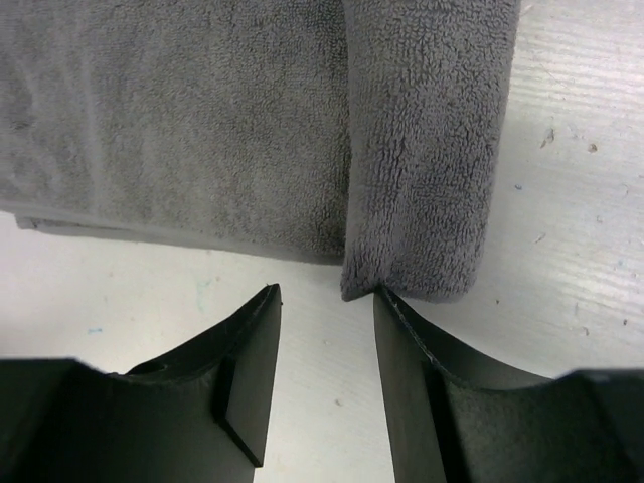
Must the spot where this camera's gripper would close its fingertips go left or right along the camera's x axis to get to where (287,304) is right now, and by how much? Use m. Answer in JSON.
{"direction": "left", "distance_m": 0.021}

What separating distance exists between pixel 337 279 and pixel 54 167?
17.6 centimetres

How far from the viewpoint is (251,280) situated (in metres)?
0.217

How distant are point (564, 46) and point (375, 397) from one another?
0.574 feet

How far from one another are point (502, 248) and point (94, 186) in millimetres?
212

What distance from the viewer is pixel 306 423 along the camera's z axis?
230 millimetres

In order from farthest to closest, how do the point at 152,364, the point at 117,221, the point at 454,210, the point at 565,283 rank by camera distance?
1. the point at 117,221
2. the point at 565,283
3. the point at 454,210
4. the point at 152,364

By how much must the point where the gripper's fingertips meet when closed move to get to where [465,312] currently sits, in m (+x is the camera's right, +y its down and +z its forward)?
(0.062, 0.011, 0.028)

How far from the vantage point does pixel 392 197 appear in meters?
0.134

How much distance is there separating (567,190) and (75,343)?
0.332 meters

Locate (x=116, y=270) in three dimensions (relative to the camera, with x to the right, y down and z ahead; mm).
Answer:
(-139, 14, 255)

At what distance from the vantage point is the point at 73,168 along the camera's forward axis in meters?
0.221

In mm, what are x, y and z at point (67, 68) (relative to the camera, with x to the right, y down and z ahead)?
(-137, -94, 204)

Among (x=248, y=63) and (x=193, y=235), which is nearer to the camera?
(x=248, y=63)

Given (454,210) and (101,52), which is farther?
(101,52)

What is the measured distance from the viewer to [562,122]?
0.144m

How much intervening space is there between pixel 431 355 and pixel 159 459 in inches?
2.10

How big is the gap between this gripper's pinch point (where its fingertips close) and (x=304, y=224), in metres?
0.037

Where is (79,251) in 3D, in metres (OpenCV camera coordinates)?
(-0.168, 0.002, 0.263)

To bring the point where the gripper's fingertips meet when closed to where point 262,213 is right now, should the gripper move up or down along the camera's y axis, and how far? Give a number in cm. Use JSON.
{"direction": "up", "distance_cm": 3.3}

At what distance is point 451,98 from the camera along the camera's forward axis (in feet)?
0.399

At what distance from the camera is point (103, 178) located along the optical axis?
21.4cm

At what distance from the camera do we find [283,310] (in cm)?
21.4

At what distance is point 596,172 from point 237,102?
5.64 inches

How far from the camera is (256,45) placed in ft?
0.518

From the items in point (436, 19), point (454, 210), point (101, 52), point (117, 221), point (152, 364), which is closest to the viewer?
point (152, 364)

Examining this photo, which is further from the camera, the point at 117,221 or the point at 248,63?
the point at 117,221
